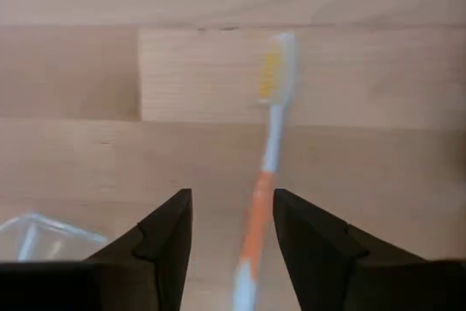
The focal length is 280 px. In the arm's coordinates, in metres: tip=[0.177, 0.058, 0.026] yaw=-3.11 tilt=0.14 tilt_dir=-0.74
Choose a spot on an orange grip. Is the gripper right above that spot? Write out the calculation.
Orange grip: at (257, 212)
Going straight down, the gripper lands at: (238, 169)
Gap right in the picture ≈ 0.011 m
Gap up in the picture ≈ -0.024 m
Picture right, in the arm's axes = (cos(yaw), sin(yaw)) = (cos(-3.11), sin(-3.11)) = (-1.000, -0.032)
Picture up, in the arm's axes = (-sin(yaw), cos(yaw)) = (0.032, -1.000)
Move = gap right × picture right + gap up × picture up = 0.011 × (-1.000, -0.032) + (-0.024) × (0.032, -1.000) = (-0.012, 0.024) m
Target = tip + move = (0.177, 0.058) + (-0.012, 0.024) = (0.165, 0.082) m
Length of the move = √((-0.012)² + 0.024²) = 0.027 m
Lined up (within 0.02 m)? 0.027 ≥ 0.02, so no
